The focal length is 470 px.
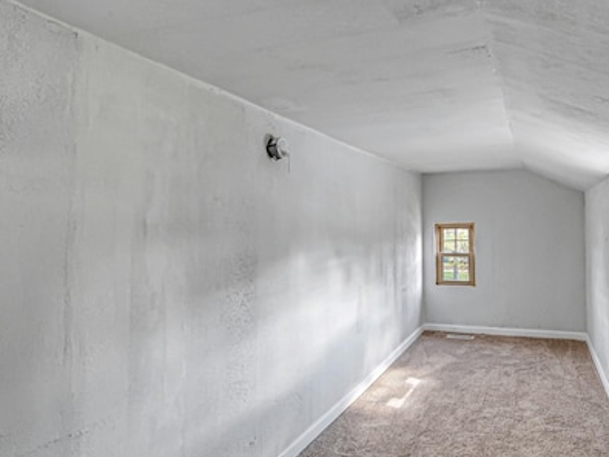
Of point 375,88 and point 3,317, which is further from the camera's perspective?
point 375,88

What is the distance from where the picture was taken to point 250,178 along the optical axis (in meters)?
2.76

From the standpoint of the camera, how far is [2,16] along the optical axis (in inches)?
63.0

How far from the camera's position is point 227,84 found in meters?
2.40

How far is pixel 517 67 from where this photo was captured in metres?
1.89

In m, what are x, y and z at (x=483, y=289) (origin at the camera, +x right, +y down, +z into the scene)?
(2.46, 0.84, 6.17)

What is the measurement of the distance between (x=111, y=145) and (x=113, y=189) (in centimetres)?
17

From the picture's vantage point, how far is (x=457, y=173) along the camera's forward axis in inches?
248

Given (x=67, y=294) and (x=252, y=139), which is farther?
(x=252, y=139)

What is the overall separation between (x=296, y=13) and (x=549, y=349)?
5.19 metres

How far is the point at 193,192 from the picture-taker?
7.74 ft

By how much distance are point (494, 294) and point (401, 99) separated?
4.43 meters

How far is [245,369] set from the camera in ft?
8.88

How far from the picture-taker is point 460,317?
20.7ft

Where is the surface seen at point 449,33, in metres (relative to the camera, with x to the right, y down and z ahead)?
(0.52, -0.70, 1.62)

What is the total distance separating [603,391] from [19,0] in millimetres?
4730

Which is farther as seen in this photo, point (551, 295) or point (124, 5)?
point (551, 295)

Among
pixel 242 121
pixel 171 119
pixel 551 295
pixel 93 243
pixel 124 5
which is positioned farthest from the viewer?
pixel 551 295

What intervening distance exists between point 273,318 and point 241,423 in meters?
0.61

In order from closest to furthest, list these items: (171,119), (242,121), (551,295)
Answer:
1. (171,119)
2. (242,121)
3. (551,295)

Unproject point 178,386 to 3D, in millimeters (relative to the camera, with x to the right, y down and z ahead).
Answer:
(-558, 719, 2265)

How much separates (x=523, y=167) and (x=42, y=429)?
5.53 metres

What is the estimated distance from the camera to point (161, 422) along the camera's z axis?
218 centimetres
